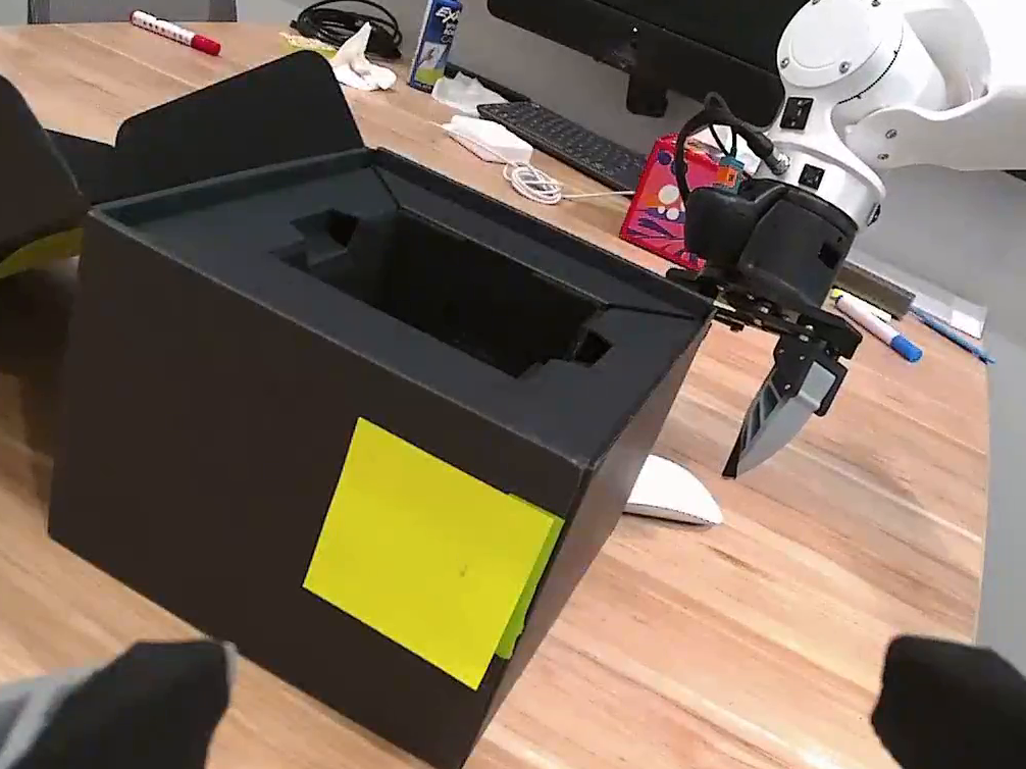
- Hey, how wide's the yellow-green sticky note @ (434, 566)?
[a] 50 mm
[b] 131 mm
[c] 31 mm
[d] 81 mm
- d
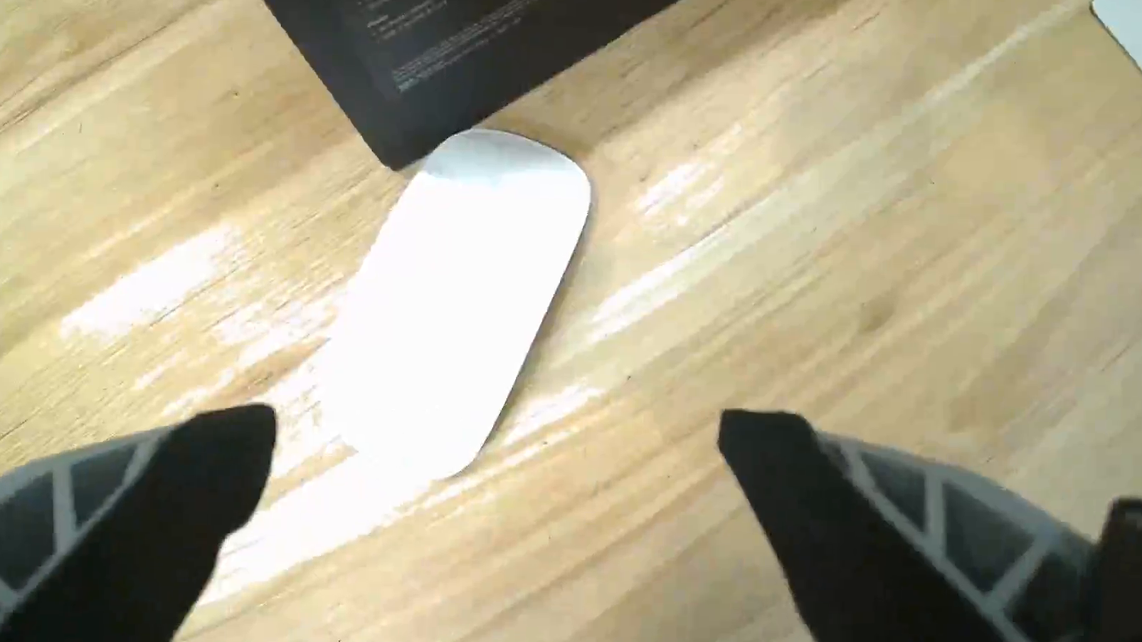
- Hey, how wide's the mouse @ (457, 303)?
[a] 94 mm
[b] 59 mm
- b
